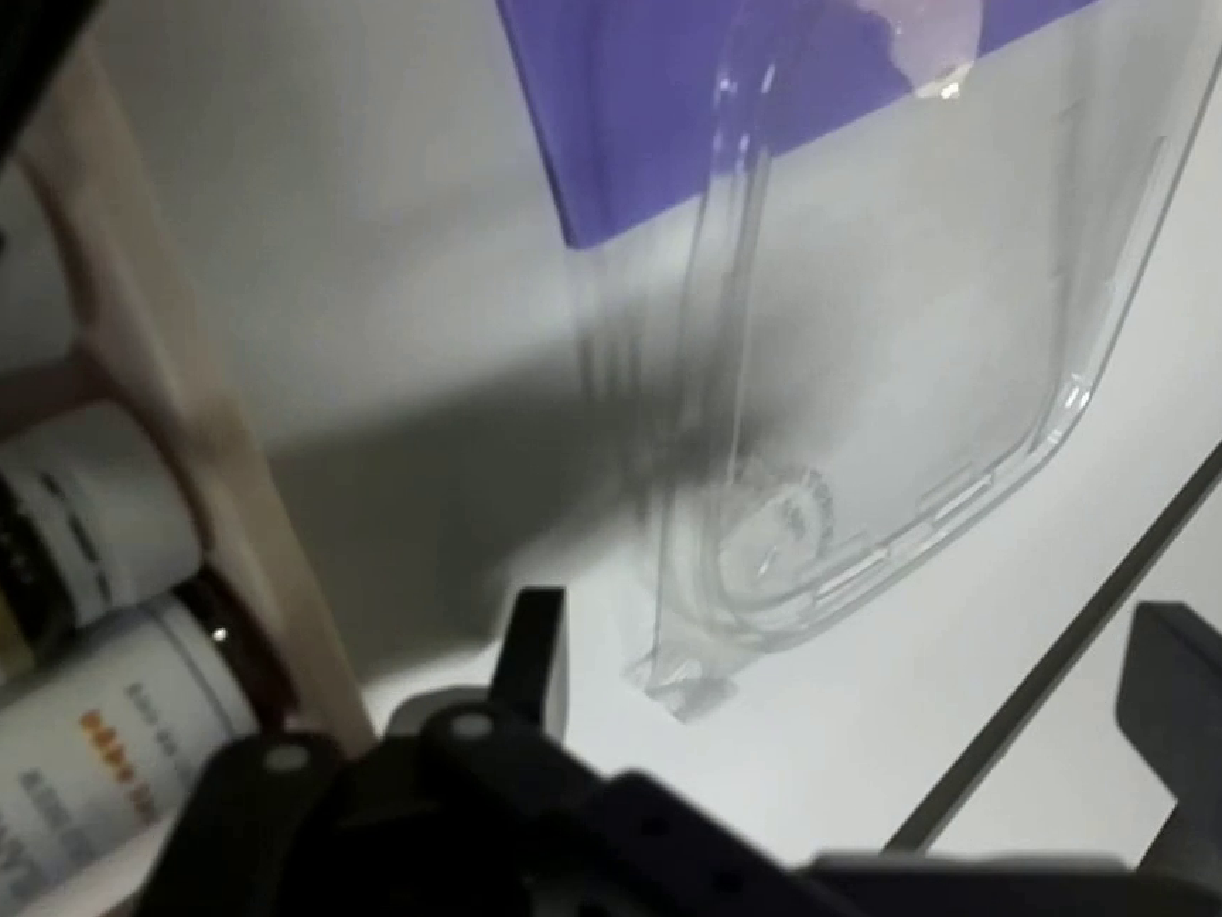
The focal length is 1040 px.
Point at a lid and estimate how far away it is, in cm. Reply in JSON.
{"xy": [82, 469], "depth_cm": 10.4}
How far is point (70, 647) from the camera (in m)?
0.109
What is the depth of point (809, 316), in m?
0.212
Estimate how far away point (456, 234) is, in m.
0.151
